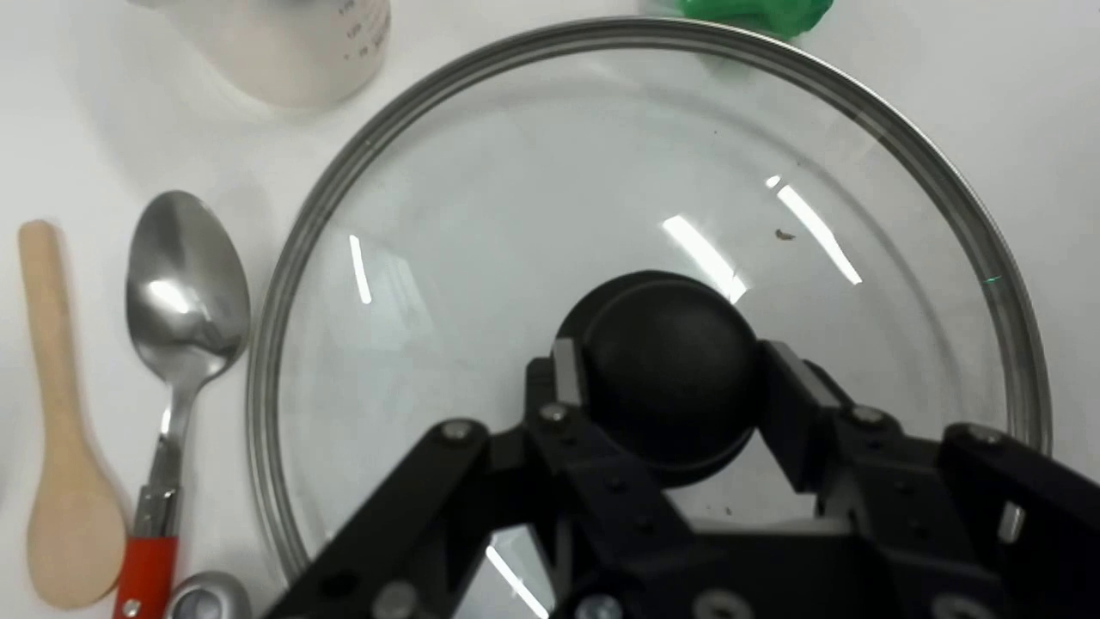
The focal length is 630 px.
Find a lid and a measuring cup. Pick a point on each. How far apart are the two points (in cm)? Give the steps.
Lid: at (620, 147), depth ≈ 23.5 cm
Measuring cup: at (296, 48), depth ≈ 21.1 cm
Difference across the image ≈ 11.4 cm
Depth difference = 23.5 - 21.1 = 2.4 cm
Straight-line distance = sqrt(difference across the image^2 + depth difference^2) = sqrt(11.4^2 + 2.4^2) = 11.6 cm
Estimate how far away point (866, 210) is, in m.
0.23
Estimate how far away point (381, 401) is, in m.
0.21
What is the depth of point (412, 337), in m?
0.22
